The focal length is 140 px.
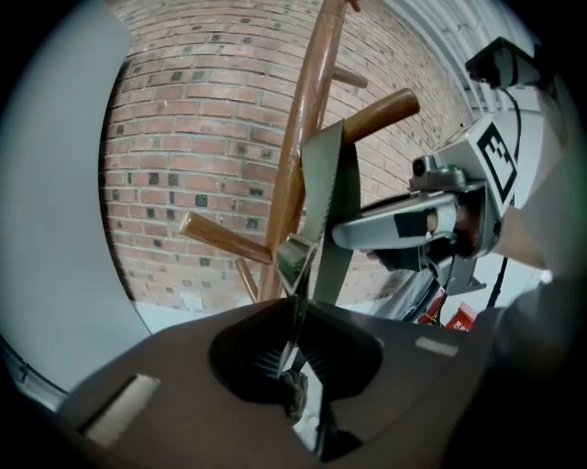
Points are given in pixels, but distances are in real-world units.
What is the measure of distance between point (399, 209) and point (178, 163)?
0.54 meters

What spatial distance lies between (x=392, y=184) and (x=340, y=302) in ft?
2.43

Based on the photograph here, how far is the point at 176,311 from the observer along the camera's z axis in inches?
21.00

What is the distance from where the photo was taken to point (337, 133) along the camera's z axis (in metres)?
0.08

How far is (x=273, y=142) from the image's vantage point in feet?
1.26

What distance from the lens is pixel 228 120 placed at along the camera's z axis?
32.2cm

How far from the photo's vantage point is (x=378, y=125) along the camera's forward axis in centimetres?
6.6

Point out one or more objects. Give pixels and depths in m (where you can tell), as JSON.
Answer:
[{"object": "wooden coat rack", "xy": [307, 120], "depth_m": 0.099}, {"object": "metal buckle", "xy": [292, 258]}]

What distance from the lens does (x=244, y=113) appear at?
324 mm

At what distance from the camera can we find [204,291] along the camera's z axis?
52.9cm

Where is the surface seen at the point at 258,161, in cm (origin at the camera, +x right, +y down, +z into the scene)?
(-10.9, -22.5, 39.7)

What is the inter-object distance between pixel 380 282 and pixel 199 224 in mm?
1075

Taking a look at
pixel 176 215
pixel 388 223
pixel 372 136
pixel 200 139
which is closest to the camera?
pixel 388 223

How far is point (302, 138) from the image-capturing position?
0.346ft

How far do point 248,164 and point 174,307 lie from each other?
2.490ft

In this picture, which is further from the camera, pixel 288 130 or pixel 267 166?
pixel 267 166

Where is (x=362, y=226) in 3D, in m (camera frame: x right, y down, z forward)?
(0.051, -0.005, 0.095)

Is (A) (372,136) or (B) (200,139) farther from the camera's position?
(A) (372,136)
